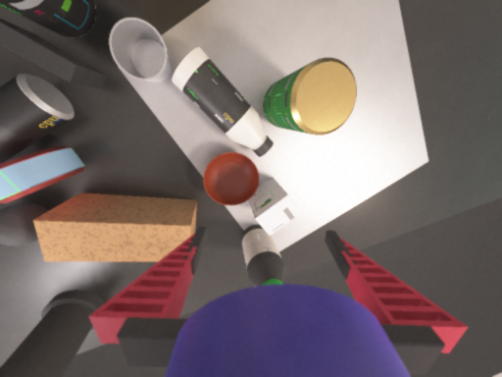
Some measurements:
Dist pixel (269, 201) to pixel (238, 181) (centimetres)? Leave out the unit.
7.2

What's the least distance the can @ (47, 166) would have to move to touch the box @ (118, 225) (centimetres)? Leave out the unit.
2.6

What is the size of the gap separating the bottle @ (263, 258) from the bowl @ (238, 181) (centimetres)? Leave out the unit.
6.3

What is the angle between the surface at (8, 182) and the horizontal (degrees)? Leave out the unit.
9

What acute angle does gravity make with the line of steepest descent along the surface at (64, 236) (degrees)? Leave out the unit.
90

